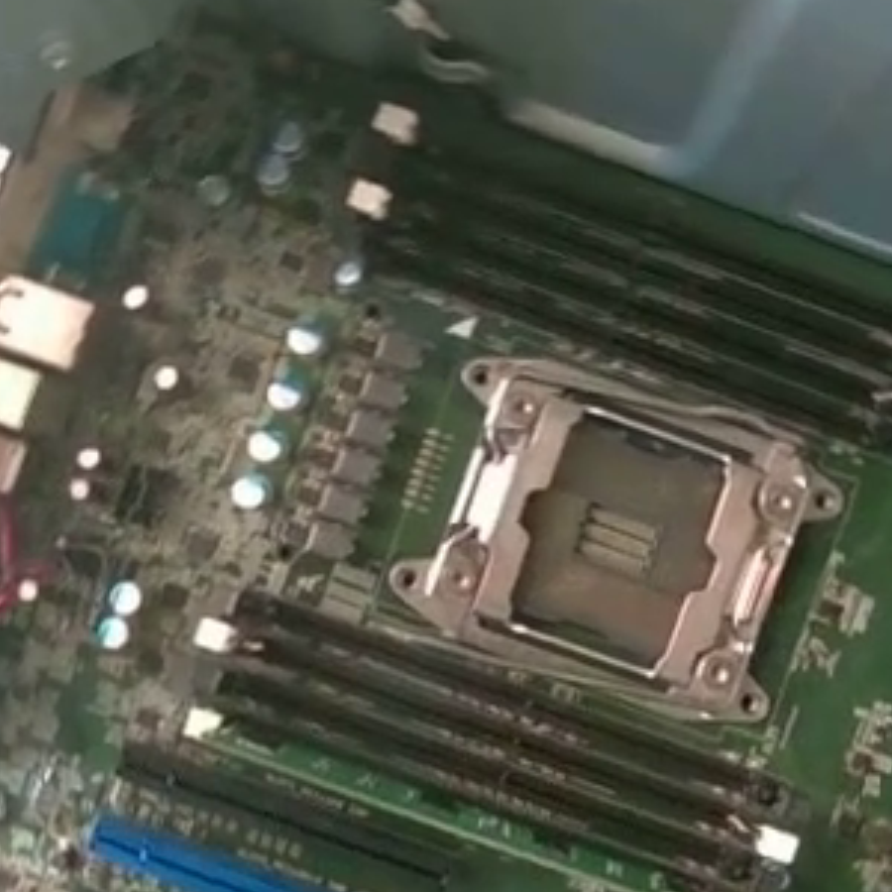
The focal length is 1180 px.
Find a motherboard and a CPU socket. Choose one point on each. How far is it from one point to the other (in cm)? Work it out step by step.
Motherboard: at (548, 539), depth ≈ 30.1 cm
CPU socket: at (622, 530), depth ≈ 30.3 cm
Offset in the image plane ≈ 1.9 cm
Depth offset = 30.3 - 30.1 = 0.2 cm
Distance = sqrt(offset in the image plane^2 + depth offset^2) = sqrt(1.9^2 + 0.2^2) = 1.9 cm
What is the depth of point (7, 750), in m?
0.305
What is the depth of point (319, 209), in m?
0.304
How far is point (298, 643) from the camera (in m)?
0.301
